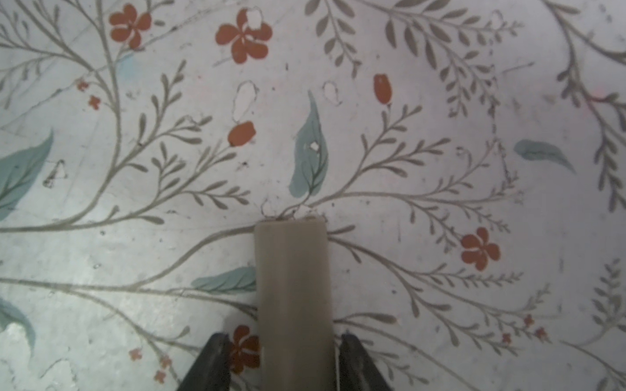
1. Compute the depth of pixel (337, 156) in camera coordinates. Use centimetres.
Approx. 10.0 centimetres.
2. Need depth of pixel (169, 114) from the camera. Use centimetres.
Approx. 9.0 centimetres.
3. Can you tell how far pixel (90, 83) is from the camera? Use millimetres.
Approx. 85 millimetres.
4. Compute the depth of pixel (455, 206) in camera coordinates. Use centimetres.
Approx. 10.9 centimetres.
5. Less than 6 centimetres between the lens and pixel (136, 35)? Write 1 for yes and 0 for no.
0
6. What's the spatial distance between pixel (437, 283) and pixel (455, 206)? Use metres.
Approx. 0.026 metres.
